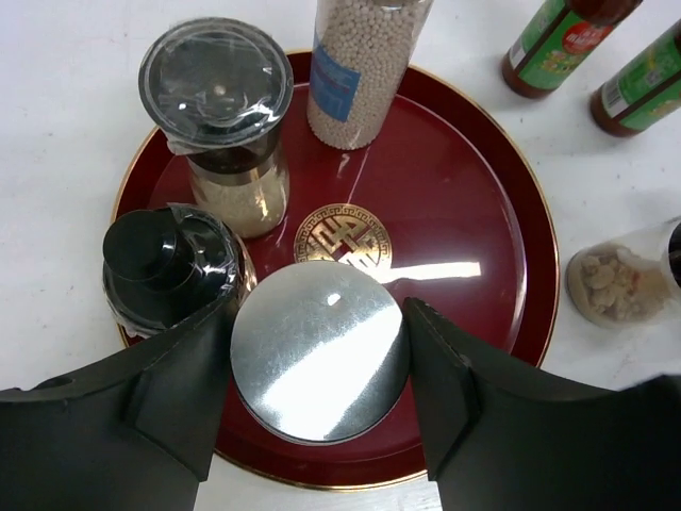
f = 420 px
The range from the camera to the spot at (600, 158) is 34.9cm.
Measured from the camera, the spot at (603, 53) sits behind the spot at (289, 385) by 25.7cm.
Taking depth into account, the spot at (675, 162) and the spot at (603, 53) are 11.7cm apart.
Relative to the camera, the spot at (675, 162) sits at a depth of 35.8cm.
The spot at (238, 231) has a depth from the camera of 27.0cm.
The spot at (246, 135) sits 16.7cm from the camera.
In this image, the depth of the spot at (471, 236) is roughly 31.2cm.
